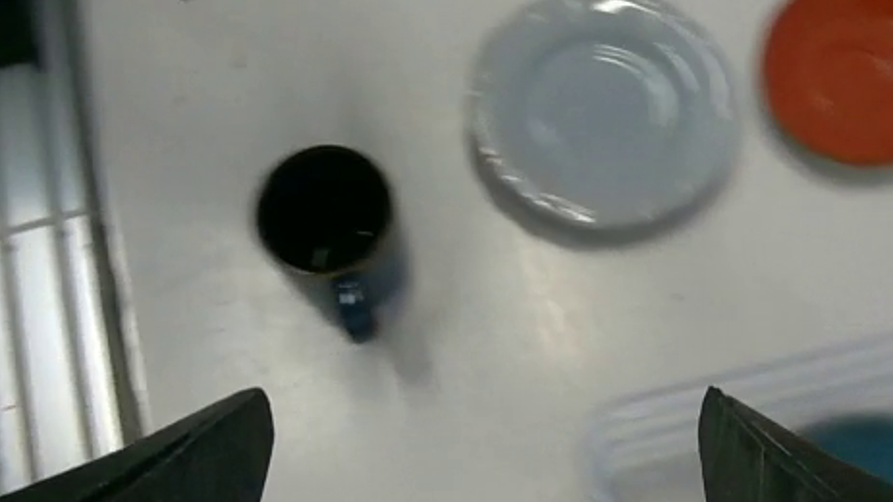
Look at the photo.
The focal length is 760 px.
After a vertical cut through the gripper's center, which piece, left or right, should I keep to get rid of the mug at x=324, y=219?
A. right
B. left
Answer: A. right
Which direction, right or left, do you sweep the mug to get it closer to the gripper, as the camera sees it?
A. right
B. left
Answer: A. right
